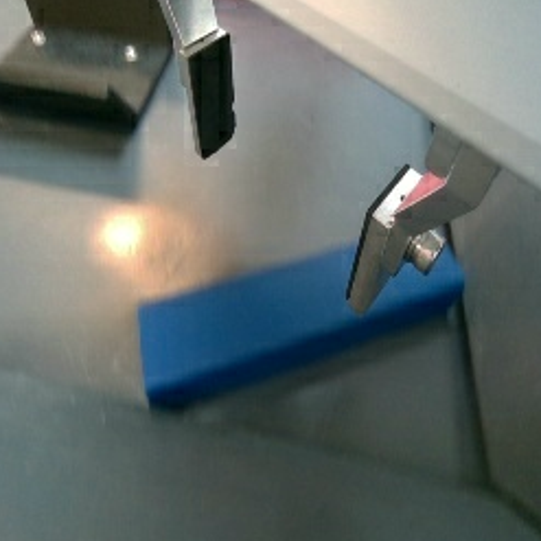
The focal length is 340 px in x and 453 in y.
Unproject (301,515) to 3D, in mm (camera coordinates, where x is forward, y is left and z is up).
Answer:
(102, -9, -55)

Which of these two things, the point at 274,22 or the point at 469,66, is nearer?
the point at 469,66

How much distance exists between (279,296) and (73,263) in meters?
0.113

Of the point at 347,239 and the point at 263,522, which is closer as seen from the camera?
the point at 263,522

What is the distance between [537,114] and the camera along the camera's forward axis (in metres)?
0.058

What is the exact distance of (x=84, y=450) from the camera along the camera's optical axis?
10.9cm

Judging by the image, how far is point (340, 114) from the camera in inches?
9.97

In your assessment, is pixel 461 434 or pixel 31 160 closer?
pixel 461 434

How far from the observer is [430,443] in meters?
0.147

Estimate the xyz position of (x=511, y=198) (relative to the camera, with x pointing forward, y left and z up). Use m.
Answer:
(0.174, -0.123, 0.028)

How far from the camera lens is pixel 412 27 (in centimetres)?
6.6

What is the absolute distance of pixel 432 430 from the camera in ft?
0.491

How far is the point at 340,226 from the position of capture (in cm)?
20.2

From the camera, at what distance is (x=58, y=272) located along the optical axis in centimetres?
17.7

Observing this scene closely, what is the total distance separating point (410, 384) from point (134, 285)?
0.141 meters

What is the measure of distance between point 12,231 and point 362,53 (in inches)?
7.97

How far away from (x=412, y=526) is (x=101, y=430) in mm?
106

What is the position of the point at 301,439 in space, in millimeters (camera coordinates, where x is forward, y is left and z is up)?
(145, -13, -54)

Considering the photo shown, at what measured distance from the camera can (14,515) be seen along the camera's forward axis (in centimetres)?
8.6

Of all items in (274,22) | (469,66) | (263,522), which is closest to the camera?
(469,66)

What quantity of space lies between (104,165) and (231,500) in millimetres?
180

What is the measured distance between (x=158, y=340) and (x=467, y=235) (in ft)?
0.536

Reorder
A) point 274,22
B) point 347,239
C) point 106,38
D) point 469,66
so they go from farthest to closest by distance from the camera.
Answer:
point 274,22, point 106,38, point 347,239, point 469,66
